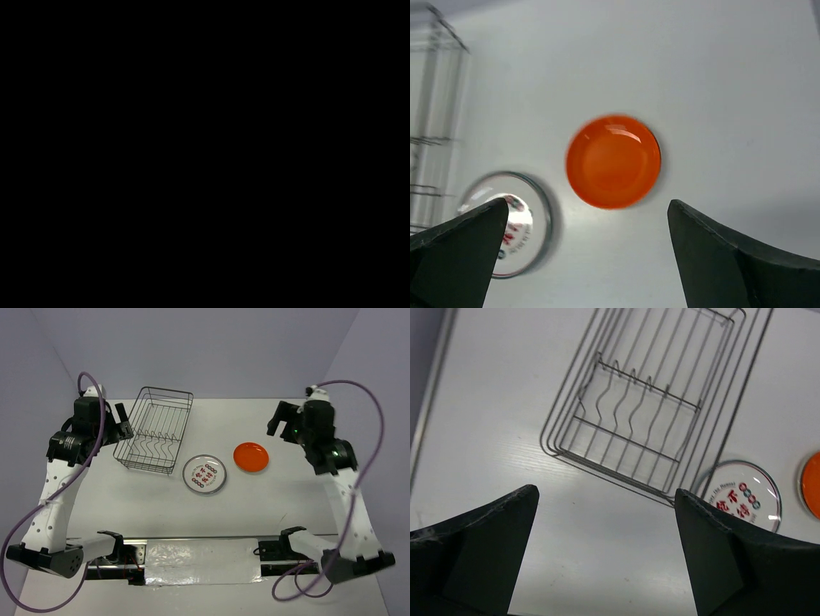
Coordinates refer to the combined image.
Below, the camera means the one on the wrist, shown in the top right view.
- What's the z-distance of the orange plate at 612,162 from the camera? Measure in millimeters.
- approx. 463 millimetres
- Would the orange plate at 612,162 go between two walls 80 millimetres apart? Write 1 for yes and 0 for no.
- 0
